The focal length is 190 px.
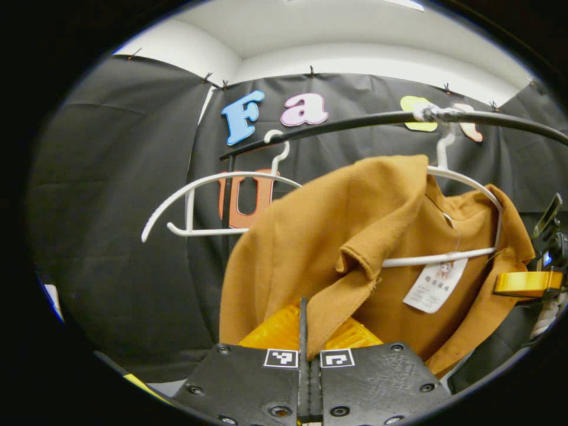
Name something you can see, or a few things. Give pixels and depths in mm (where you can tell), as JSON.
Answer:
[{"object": "empty hanger", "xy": [190, 209]}, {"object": "black rail", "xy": [347, 121], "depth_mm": 201}, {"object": "white hanger", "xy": [468, 180]}, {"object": "brown jacket", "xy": [312, 248], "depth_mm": 122}]

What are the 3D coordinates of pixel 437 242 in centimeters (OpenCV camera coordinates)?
(14.4, 3.2, 13.6)

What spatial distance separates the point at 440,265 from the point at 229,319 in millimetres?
201

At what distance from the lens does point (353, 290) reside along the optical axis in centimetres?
9.8

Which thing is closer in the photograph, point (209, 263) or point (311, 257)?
point (311, 257)

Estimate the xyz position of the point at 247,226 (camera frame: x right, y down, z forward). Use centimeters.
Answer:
(-15.5, 6.3, 79.9)

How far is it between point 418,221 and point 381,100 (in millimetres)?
839

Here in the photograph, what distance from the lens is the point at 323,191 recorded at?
127mm

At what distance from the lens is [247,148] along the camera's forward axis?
35.8 cm

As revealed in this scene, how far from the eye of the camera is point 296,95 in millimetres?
788

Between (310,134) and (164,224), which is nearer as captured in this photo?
(310,134)

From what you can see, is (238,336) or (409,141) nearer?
(238,336)

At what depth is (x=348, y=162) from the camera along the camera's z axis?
2.262 ft

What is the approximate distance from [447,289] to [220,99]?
1286mm

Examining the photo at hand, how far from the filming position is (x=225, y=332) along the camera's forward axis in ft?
0.385

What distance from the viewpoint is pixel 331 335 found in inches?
3.01

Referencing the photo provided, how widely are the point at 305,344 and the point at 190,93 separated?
1215 mm

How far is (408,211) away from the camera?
0.105 meters
